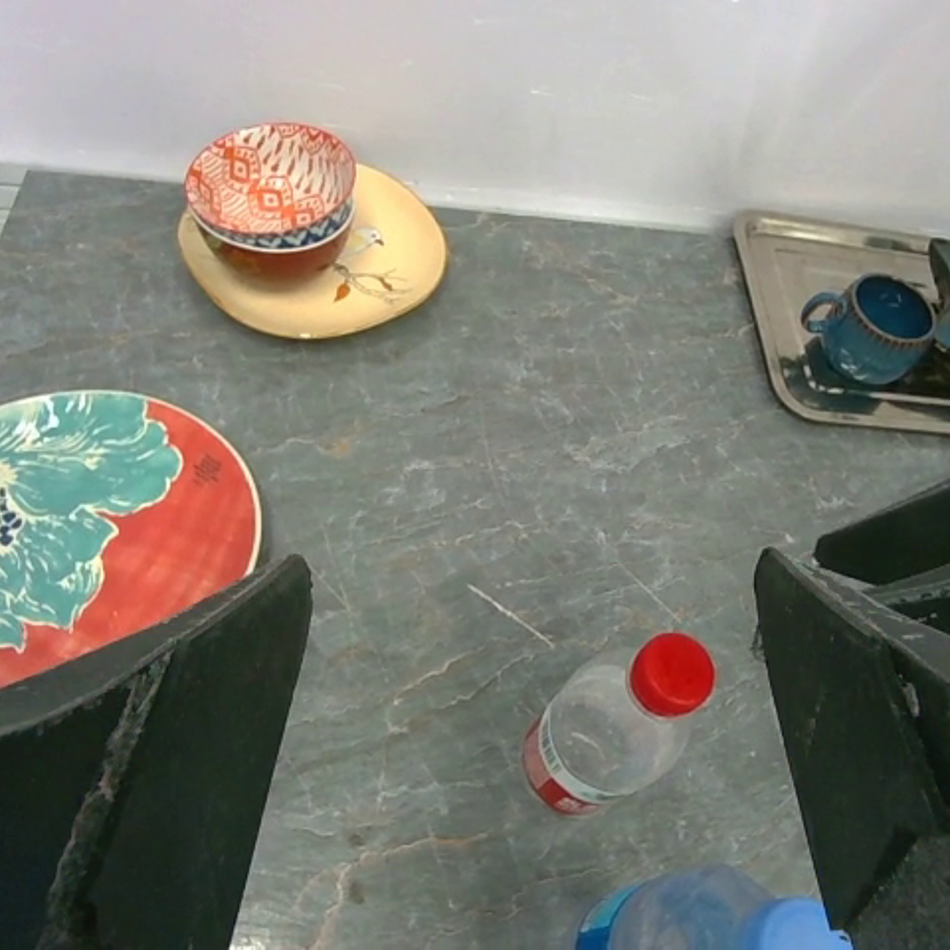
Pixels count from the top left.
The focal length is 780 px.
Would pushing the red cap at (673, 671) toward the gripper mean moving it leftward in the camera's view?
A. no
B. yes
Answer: B.
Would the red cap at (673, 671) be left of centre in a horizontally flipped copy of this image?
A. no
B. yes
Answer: B.
